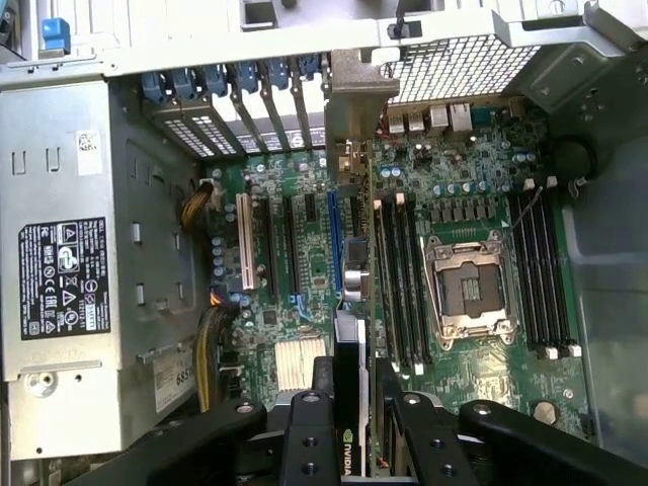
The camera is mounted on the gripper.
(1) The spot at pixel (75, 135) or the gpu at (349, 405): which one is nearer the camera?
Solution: The gpu at (349, 405)
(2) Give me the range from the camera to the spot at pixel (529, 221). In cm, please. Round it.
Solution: 36 centimetres
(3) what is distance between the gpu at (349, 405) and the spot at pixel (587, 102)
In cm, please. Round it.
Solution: 30 centimetres
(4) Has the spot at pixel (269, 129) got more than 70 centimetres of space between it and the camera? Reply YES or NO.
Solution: NO
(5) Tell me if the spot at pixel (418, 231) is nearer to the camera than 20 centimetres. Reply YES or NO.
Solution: NO
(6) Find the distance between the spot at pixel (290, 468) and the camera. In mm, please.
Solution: 77 millimetres
